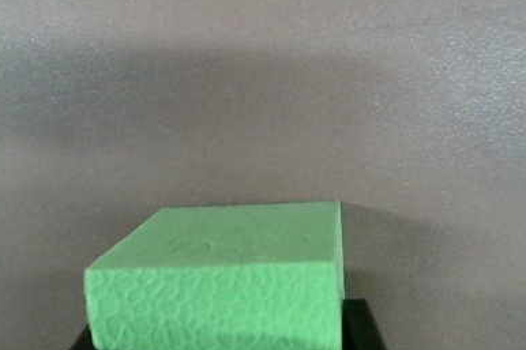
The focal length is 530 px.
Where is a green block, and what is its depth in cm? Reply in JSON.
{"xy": [214, 303], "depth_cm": 11.9}
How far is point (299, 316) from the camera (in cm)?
11.8
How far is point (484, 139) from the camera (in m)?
0.166
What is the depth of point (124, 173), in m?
0.180
